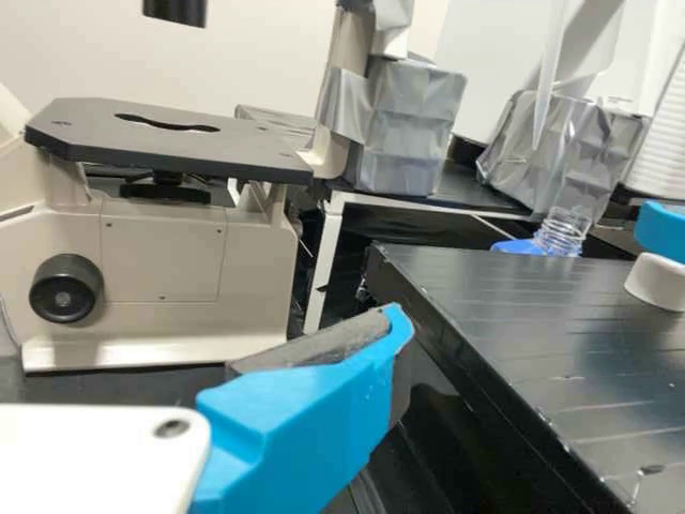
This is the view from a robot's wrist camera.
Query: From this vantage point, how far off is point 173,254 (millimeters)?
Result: Point 173,254 sits about 375 millimeters away.
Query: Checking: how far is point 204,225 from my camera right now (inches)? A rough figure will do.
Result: I'd say 15 inches.
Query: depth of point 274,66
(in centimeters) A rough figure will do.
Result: About 104 centimeters from the camera.
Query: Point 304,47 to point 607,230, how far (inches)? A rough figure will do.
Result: I get 29 inches.
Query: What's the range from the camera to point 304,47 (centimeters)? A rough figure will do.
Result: 104 centimeters or so.
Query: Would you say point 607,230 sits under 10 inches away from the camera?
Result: No.
